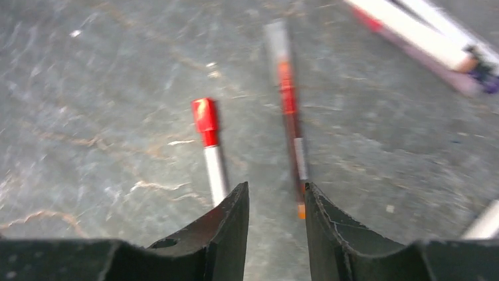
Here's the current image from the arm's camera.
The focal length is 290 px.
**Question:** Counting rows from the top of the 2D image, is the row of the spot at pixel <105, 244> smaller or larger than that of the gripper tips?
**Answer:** Larger.

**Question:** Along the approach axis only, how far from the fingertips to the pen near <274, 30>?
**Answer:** Roughly 12.0cm.

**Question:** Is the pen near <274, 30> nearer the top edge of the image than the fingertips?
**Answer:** Yes.

